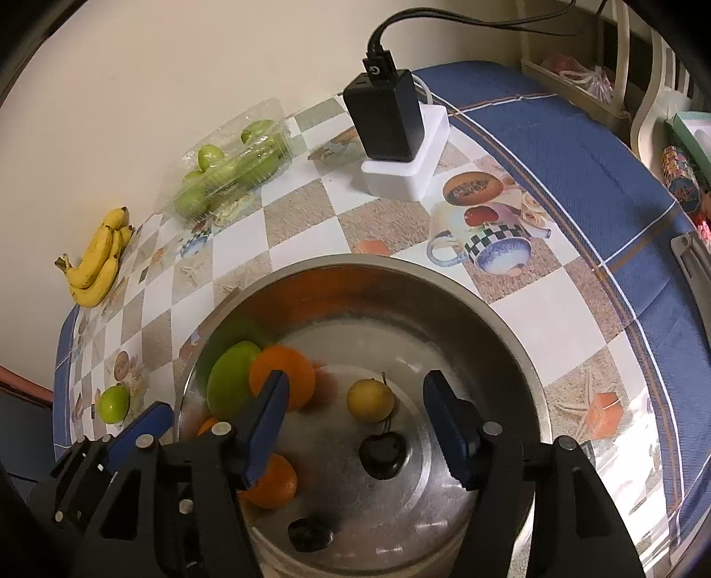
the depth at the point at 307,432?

Roughly 157 millimetres.

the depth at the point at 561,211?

Roughly 157 millimetres.

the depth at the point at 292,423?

Roughly 162 millimetres.

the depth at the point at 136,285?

Roughly 295 millimetres.

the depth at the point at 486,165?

Roughly 193 millimetres.

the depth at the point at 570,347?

Roughly 124 millimetres.

